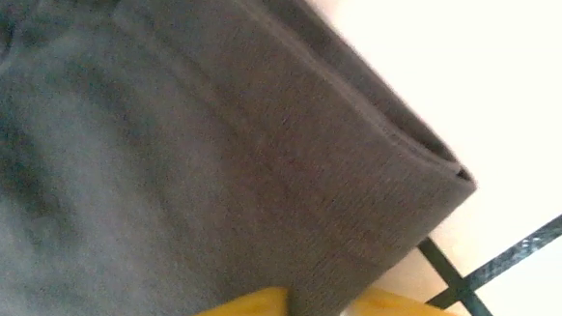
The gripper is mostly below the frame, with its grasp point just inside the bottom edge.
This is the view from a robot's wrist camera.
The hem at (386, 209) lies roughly 3.0 cm from the fingertips.
